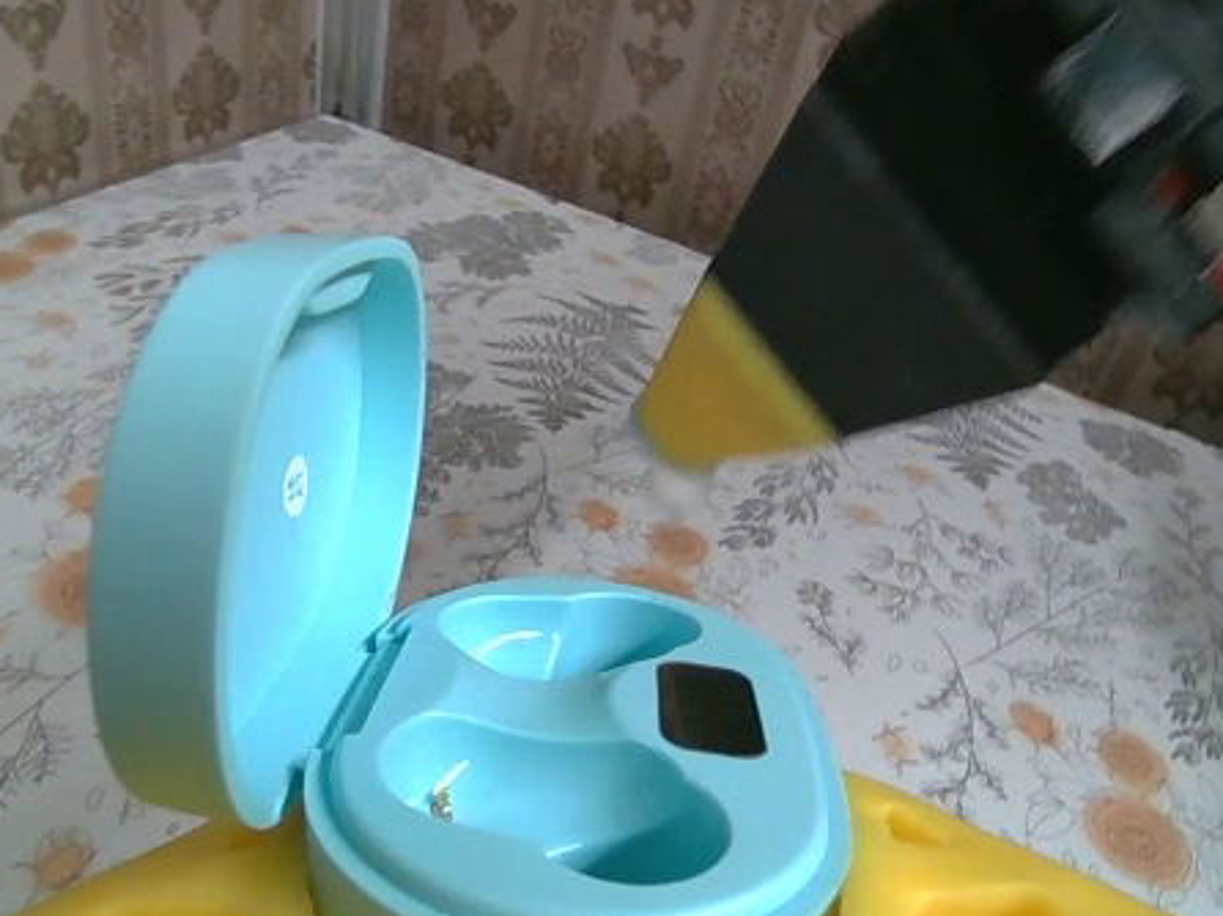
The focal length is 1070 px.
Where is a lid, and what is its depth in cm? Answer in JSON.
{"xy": [319, 505], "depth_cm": 10.0}
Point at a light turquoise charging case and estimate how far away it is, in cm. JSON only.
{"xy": [571, 782], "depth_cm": 8.0}
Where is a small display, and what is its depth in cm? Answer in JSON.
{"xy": [711, 714], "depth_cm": 8.6}
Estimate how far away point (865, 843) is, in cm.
7.5
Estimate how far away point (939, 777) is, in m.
0.400
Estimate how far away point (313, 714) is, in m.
0.084
